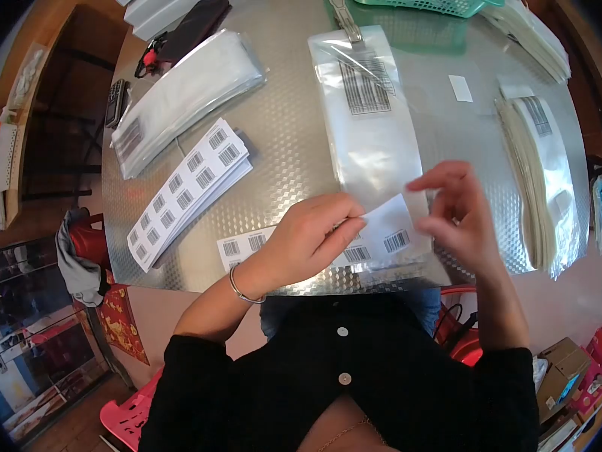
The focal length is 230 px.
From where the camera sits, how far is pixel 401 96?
24.4cm

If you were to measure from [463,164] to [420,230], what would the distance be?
0.243 ft

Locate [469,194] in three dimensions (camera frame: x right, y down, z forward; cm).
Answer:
(15.1, -3.0, 16.7)

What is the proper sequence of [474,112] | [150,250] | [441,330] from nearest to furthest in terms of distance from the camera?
1. [474,112]
2. [150,250]
3. [441,330]

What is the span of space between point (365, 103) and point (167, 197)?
30.1cm

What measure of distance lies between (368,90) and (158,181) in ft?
1.17

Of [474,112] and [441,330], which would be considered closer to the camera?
[474,112]

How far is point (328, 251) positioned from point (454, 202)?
0.14 m

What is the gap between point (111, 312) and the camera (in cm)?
113.0

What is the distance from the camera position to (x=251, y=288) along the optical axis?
0.23 metres

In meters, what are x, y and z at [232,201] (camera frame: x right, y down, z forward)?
(-0.320, -0.115, 1.054)

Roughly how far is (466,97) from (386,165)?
0.18 m

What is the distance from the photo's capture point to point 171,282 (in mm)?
1600

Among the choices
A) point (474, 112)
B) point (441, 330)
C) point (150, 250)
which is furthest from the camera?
point (441, 330)

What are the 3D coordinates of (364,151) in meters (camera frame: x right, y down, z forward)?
(0.078, -0.092, 0.267)

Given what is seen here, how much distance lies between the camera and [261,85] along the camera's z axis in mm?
293

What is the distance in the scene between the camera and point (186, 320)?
0.27 metres

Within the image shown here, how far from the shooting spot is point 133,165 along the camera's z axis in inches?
12.07

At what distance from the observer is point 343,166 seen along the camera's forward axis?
27.3 cm

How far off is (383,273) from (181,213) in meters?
0.29

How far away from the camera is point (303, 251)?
0.20 metres
